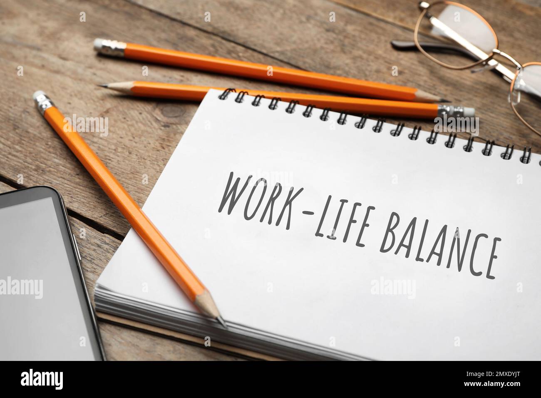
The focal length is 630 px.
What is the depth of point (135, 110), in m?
0.32
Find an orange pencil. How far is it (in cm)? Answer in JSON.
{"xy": [301, 97], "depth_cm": 31.3}
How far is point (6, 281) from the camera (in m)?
0.26
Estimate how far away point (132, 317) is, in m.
0.26
